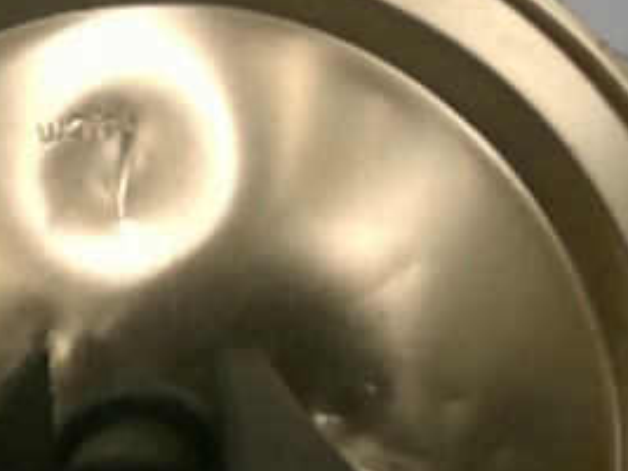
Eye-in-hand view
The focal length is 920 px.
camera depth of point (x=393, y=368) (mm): 151
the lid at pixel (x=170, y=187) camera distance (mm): 144
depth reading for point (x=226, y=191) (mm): 145
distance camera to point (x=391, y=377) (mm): 151
